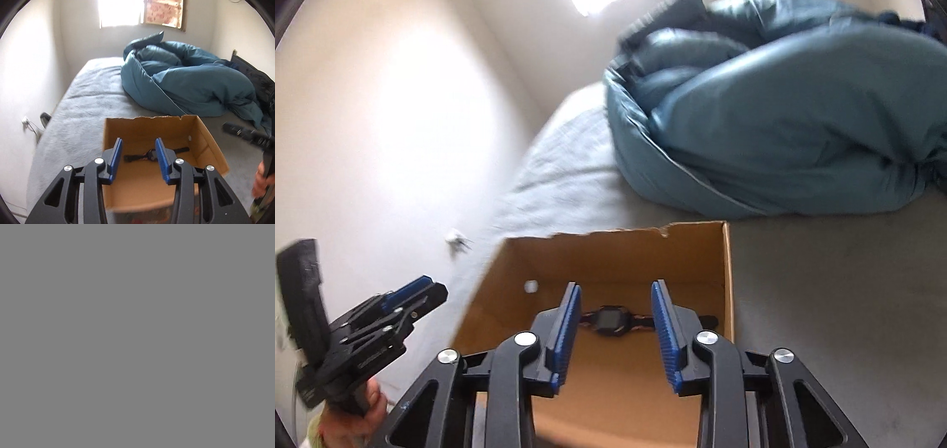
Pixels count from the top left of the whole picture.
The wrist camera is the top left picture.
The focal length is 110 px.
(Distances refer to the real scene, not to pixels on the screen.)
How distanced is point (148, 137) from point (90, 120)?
0.237m

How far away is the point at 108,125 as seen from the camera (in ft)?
0.918

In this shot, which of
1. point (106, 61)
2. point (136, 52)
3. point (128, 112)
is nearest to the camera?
point (128, 112)

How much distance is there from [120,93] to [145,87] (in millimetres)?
168

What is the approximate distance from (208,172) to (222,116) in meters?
0.635

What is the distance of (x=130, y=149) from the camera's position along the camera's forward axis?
0.326 m

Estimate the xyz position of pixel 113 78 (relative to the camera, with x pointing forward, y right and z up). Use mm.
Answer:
(651, -158, 244)

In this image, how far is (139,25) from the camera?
1.165 m

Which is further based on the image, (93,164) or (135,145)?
(135,145)

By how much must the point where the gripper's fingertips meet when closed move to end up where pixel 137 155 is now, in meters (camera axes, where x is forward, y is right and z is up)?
(0.177, 0.000, -0.085)

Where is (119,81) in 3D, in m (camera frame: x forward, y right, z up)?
(0.641, -0.111, 0.221)

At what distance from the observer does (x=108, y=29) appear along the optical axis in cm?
114.4

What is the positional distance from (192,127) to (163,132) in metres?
0.112

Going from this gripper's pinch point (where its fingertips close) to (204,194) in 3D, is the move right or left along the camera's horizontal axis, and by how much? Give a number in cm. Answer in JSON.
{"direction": "right", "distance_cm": 5.2}

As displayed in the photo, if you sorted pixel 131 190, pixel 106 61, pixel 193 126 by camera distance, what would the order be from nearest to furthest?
pixel 131 190 → pixel 193 126 → pixel 106 61

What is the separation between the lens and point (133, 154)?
0.313 meters

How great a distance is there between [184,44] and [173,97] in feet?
1.448

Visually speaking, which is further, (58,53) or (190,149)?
(58,53)

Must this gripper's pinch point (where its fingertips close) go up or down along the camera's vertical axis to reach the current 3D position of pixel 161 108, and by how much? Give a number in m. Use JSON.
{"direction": "up", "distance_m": 0.066}

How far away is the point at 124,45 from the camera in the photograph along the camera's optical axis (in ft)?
4.550

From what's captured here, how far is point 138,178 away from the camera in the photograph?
0.257 meters

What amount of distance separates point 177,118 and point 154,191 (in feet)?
0.741

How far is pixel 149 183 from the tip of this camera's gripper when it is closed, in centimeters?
19.3

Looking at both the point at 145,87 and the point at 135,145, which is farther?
the point at 145,87

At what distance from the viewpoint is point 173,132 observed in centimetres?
35.3

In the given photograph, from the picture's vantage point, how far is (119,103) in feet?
1.670

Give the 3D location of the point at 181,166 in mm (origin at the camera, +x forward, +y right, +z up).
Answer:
(73, 36, -41)
